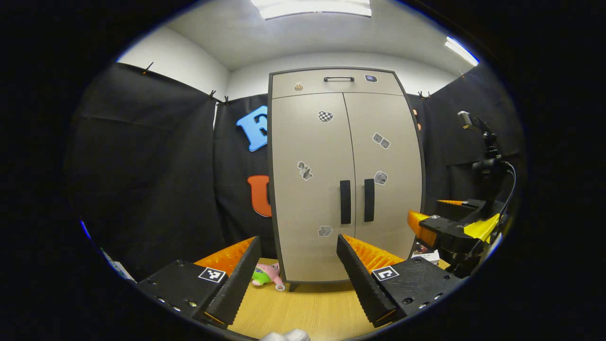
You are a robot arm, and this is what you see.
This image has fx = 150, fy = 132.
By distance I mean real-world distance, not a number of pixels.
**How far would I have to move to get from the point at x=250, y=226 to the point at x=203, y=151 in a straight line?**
25.7 in

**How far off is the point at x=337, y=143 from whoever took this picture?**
18.4 in

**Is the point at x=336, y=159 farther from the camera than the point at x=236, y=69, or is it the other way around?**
the point at x=236, y=69

